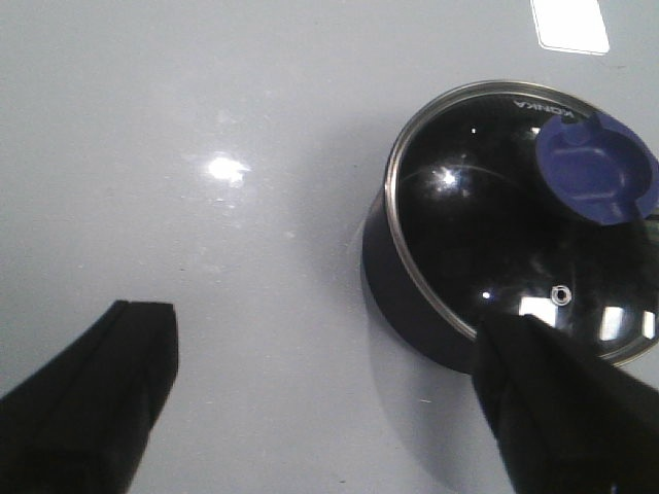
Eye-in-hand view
* **the spot at x=496, y=435 depth:** 9.2 centimetres
* **depth order the spot at x=22, y=239 vs the spot at x=546, y=47 - farther:** the spot at x=546, y=47
* **distance from camera to the spot at x=216, y=363:** 30.3 centimetres
* **the spot at x=611, y=137 camera depth:** 24.2 centimetres
